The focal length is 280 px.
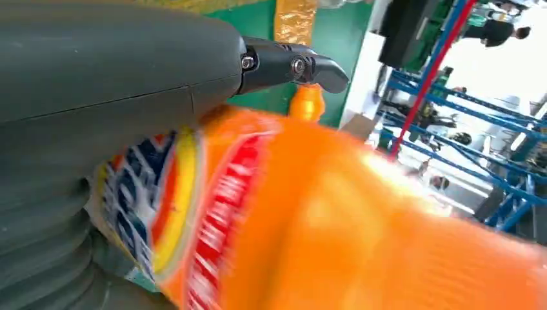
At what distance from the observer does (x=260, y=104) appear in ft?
1.615

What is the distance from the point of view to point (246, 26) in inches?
15.09
